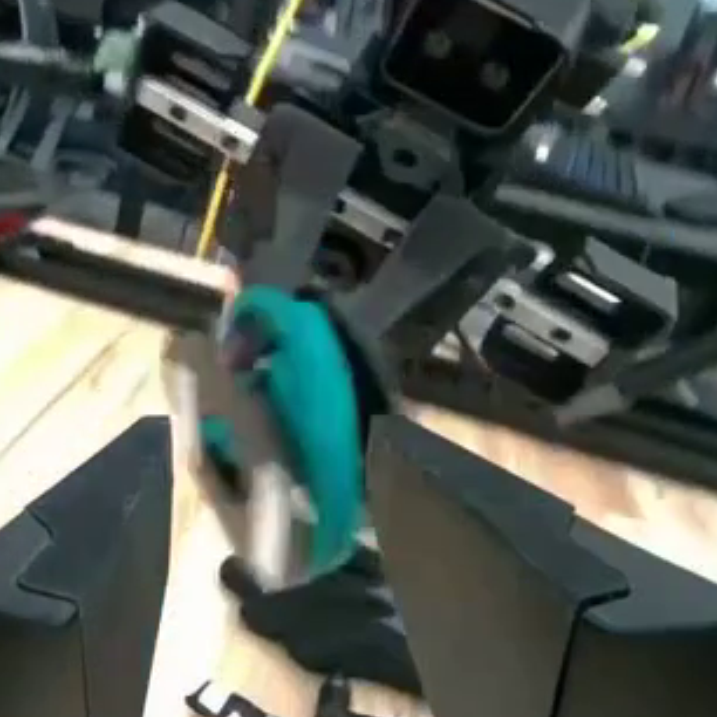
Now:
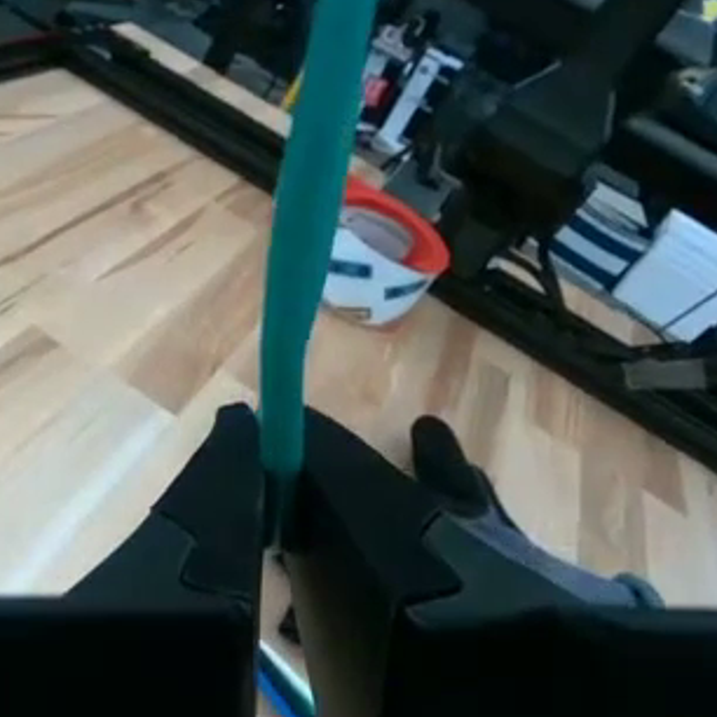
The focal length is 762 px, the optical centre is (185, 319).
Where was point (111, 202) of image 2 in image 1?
[72, 383]
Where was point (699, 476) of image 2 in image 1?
[648, 484]
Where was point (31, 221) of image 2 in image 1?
[10, 417]
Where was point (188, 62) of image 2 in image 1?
[105, 239]
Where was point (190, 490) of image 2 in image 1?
on the gripper
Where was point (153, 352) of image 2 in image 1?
hidden
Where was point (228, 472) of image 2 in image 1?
on the gripper
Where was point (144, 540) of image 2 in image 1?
on the gripper
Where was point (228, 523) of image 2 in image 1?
on the gripper
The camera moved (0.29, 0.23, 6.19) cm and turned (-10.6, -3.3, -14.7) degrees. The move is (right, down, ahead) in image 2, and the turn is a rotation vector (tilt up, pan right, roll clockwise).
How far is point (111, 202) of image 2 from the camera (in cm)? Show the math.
Same point in image 1: (72, 383)
Lens distortion: small
Without the rotation = (72, 383) rotated by (10.6, 3.3, 14.7) degrees = (121, 218)
Shift in y = 218 - 202 = 16 px
Pixels from centre = 218 - 319 = -101 px
Depth = (focal length * move down - pixels from centre * move ahead) / shift = (762 * 0.23 - (-101) * 6.19) / 16 = (175.26 - (-625.19)) / 16 = 800.45 / 16 = 50.0 cm
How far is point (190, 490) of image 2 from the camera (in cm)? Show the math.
Same point in image 1: it moves with the camera, so can't triangulate
Depth by eye: about 7.8 cm
